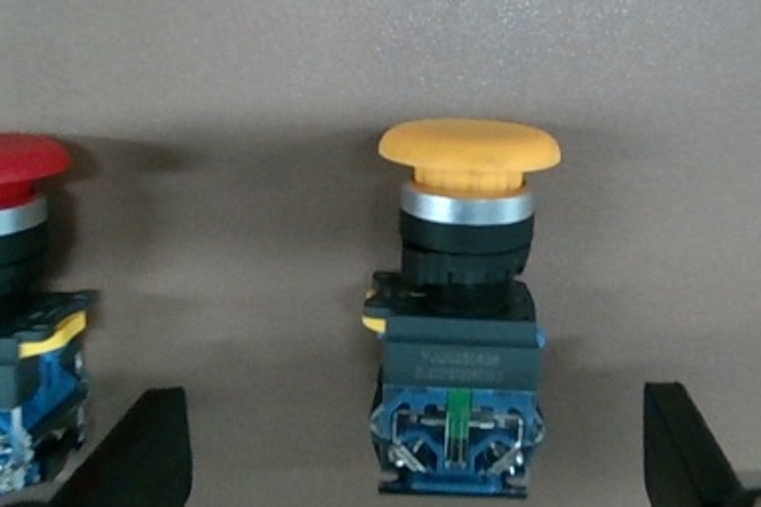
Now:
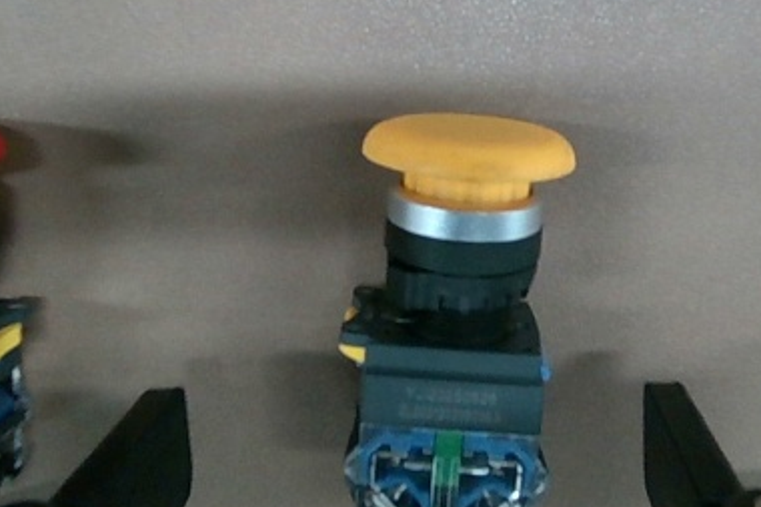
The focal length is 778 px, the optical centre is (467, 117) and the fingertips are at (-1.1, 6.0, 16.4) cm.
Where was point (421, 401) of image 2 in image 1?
[434, 363]
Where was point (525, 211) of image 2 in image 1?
[519, 198]
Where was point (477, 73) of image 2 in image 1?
[475, 83]
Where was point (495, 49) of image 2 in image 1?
[489, 62]
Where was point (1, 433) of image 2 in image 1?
[67, 409]
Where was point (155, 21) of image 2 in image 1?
[194, 45]
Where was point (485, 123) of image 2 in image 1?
[483, 124]
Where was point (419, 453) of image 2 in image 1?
[434, 410]
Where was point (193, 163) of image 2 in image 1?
[230, 169]
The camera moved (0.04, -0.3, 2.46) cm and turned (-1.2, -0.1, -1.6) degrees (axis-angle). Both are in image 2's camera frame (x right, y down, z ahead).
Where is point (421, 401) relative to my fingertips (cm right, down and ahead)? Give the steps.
In image 1: (434, 363)
Lens distortion: small
With the camera's turn undone = (434, 363) rotated by (1.2, 0.1, 1.6) degrees = (429, 344)
Parallax in y = 344 - 401 = -57 px
Pixels from centre = 344 - 117 = 227 px
Depth = (focal length · move down - pixels from centre · move ahead) / parallax = (778 · (-0.3) - 227 · 2.46) / (-57) = (-233.4 - 558.42) / (-57) = -791.82 / (-57) = 13.9 cm
Right of the camera = (x - centre x) · depth / focal length = (421 - 467) · 13.9 / 778 = -0.8 cm
Down from the camera = (y - centre y) · depth / focal length = (401 - 117) · 13.9 / 778 = 5.1 cm
From the fingertips = (right, down, depth) - fingertips = (-0.8, 5.1, 13.9) - (-1.1, 6.0, 16.4) = (0.3, -0.9, -2.5) cm
Would the fingertips close on that exact spot? maybe
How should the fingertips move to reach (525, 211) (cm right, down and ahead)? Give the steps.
In image 1: (519, 198)
Lens distortion: small
With the camera's turn undone = (519, 198) rotated by (1.2, 0.1, 1.6) degrees = (518, 183)
Parallax in y = 183 - 211 = -28 px
Pixels from centre = 183 - 117 = 66 px
Depth = (focal length · move down - pixels from centre · move ahead) / parallax = (778 · (-0.3) - 66 · 2.46) / (-28) = (-233.4 - 162.36) / (-28) = -395.76 / (-28) = 14.1 cm
Right of the camera = (x - centre x) · depth / focal length = (525 - 467) · 14.1 / 778 = 1.1 cm
Down from the camera = (y - centre y) · depth / focal length = (211 - 117) · 14.1 / 778 = 1.7 cm
From the fingertips = (right, down, depth) - fingertips = (1.1, 1.7, 14.1) - (-1.1, 6.0, 16.4) = (2.2, -4.3, -2.3) cm
Would the fingertips close on that exact spot? no
